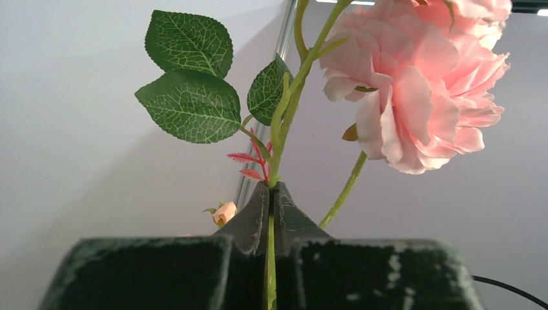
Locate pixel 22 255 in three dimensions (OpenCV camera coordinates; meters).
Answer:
(-0.486, 0.192, 0.529)

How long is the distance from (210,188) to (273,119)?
2.546 ft

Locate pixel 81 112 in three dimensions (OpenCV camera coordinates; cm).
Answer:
(-36.8, -8.3, 52.3)

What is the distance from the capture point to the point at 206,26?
124 mm

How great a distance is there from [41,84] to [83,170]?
0.179 meters

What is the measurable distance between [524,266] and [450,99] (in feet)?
2.218

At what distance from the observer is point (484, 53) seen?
4.19 inches

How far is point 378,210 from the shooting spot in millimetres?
714

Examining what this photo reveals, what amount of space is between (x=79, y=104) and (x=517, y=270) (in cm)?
92.4

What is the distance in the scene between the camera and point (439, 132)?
0.107 metres

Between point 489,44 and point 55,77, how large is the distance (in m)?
0.598

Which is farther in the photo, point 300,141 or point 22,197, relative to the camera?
point 300,141

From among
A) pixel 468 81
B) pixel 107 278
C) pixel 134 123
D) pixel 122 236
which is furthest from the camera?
pixel 122 236

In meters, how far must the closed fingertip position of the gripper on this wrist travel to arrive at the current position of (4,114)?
0.528

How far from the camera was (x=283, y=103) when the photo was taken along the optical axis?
12.6cm

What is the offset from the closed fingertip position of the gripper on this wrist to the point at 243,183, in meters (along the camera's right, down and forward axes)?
(-0.110, 0.077, 0.816)

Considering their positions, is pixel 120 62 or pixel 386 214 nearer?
pixel 120 62

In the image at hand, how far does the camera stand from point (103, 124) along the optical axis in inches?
22.00

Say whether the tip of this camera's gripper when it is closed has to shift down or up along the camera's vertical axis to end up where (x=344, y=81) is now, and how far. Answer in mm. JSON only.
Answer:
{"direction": "up", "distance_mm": 48}

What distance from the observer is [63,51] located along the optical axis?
470mm

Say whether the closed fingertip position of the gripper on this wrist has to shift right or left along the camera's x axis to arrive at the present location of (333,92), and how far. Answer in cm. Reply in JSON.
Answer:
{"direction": "right", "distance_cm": 2.6}

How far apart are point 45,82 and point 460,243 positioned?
87.6cm

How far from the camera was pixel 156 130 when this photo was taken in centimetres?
65.5

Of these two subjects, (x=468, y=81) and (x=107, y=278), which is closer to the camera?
(x=107, y=278)

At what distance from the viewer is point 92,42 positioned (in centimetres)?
49.8

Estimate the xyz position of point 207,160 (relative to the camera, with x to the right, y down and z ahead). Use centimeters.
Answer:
(-20.0, 1.4, 81.5)

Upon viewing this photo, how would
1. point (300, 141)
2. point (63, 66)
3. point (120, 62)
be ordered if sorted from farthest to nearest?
point (300, 141) → point (120, 62) → point (63, 66)
